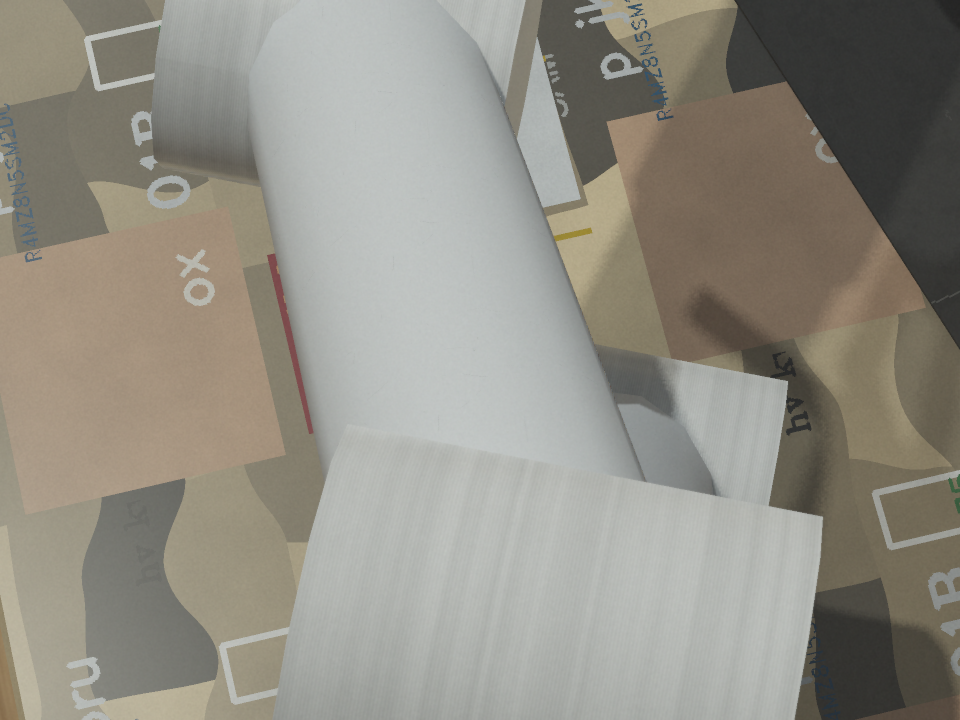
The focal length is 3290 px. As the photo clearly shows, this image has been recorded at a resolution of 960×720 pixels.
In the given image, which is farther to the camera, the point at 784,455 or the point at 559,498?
the point at 784,455

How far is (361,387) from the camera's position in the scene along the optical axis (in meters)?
0.583

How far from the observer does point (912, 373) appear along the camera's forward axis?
0.976m

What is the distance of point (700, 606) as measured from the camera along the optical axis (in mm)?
503

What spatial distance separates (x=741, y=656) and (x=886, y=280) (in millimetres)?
497

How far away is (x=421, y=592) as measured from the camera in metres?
0.503

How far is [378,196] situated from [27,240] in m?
0.375

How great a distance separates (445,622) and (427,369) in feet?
0.266

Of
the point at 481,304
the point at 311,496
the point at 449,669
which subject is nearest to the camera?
the point at 449,669

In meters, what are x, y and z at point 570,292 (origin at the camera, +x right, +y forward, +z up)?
(0.017, 0.618, 0.013)

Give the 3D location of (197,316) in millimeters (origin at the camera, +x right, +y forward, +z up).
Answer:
(-84, 981, 13)

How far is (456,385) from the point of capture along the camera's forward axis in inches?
22.30

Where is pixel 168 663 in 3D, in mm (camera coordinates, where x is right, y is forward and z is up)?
(-90, 948, -87)

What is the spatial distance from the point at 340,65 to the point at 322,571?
204 millimetres

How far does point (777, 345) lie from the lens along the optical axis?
0.979 meters

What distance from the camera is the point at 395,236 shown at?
0.616 m

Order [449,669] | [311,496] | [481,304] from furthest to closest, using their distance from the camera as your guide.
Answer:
[311,496] > [481,304] > [449,669]

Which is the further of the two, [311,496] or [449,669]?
[311,496]

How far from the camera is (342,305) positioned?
0.609 meters

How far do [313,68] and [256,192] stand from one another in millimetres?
303

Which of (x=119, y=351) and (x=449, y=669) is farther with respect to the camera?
(x=119, y=351)

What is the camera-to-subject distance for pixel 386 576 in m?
0.503

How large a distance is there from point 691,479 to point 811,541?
0.603 ft
